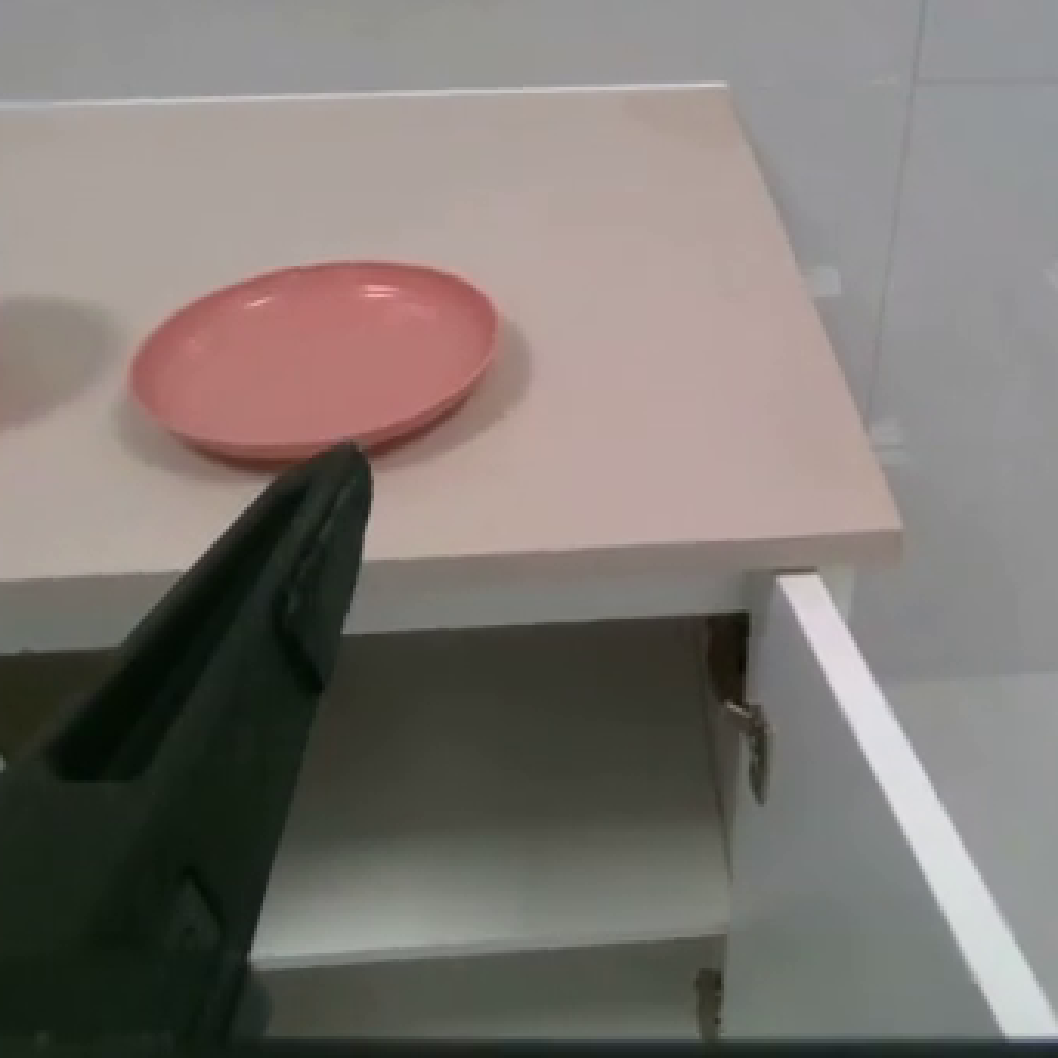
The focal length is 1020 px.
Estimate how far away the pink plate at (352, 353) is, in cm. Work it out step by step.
Real size ≈ 16.3 cm
Endpoints: (131, 388), (495, 332)
Size in the image = sqrt((495 - 131)^2 + (388 - 332)^2) = 368 px
Distance = focal length * real size / size in the image = 1020 * 16.3 / 368 = 45.2 cm
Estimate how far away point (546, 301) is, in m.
0.532
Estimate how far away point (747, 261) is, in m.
0.562
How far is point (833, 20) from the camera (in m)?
0.822
